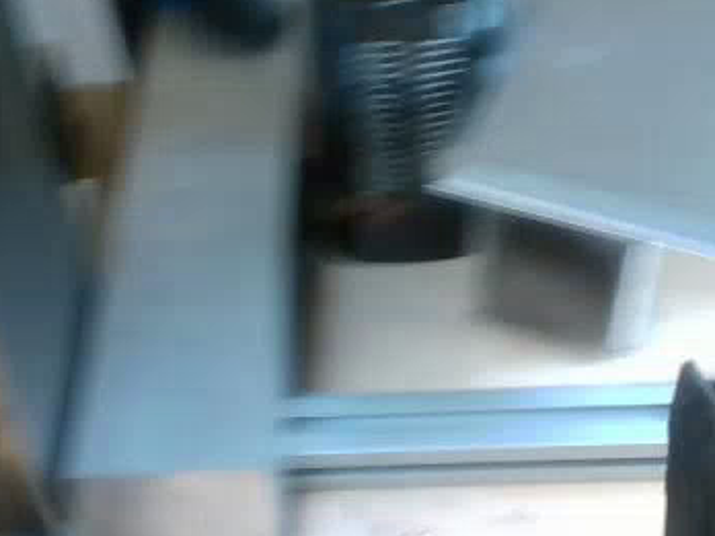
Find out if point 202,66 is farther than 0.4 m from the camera yes
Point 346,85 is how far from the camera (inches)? It's about 21.3 in away.
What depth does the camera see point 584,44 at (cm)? 53.5 cm.
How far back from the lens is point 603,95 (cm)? Its depth is about 51.3 cm.
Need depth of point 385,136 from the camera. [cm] The depth is 55.9 cm.
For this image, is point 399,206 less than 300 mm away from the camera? no
